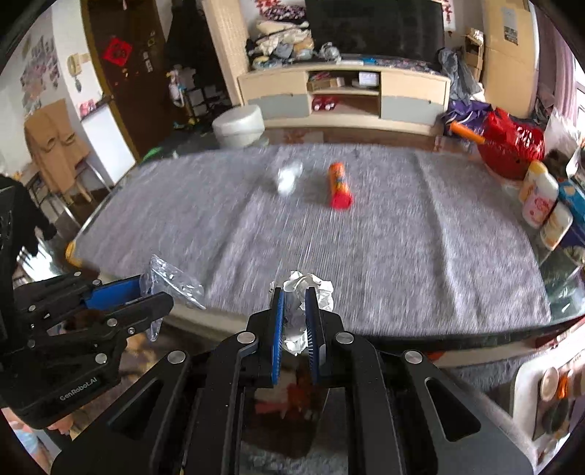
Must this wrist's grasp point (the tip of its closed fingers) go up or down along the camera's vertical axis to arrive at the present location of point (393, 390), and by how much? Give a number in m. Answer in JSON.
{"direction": "down", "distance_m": 0.018}

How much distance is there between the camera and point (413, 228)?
0.959ft

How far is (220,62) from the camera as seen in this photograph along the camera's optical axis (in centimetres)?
115.5

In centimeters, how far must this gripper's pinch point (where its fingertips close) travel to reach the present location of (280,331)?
4.2

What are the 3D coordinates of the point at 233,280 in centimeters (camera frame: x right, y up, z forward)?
(-7.5, -5.1, 28.2)

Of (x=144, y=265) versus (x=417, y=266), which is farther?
(x=144, y=265)

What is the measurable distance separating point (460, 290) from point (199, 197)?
1.534 ft

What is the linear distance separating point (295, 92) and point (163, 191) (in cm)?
129.7

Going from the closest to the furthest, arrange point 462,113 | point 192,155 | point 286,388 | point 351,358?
point 351,358, point 286,388, point 192,155, point 462,113

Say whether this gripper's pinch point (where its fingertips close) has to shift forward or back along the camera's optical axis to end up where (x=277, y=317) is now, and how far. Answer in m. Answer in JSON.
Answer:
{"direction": "back", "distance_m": 0.035}

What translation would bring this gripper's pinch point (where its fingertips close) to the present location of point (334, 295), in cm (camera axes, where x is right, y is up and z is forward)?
(4.7, -2.6, 12.0)

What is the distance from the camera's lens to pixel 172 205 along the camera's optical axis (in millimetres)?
420

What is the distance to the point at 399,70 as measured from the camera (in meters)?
0.998

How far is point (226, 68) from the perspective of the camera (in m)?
1.198

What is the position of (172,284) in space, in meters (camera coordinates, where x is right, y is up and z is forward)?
(-0.084, -0.031, 0.141)

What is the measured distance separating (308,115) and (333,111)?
0.609 feet

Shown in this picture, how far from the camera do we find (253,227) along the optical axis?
339 mm

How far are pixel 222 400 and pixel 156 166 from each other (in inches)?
28.58

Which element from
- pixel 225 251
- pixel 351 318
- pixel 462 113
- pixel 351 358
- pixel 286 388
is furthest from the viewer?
pixel 462 113

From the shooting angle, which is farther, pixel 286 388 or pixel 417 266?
pixel 286 388

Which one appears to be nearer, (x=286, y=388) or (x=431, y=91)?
(x=286, y=388)

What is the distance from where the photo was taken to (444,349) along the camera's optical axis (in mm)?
200

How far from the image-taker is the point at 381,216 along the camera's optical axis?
31.6 cm

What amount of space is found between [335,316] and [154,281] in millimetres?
120

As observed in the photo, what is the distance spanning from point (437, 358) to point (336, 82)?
166.8cm

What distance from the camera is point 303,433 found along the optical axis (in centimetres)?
38.7

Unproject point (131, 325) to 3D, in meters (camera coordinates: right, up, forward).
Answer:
(-0.096, -0.050, 0.103)
